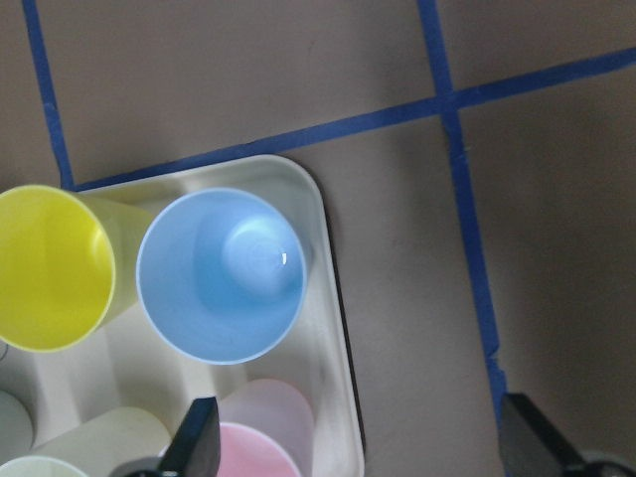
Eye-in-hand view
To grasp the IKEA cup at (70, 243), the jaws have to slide left.
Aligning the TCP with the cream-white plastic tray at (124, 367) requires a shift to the left.
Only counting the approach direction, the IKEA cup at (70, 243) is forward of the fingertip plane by 4.5 inches.
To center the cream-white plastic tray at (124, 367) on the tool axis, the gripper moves 5.5 inches to the left and 1.6 inches down.
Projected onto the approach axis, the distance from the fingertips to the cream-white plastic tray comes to 5.2 inches.
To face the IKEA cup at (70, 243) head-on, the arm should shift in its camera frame up.
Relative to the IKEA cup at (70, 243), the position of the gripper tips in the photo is lower.
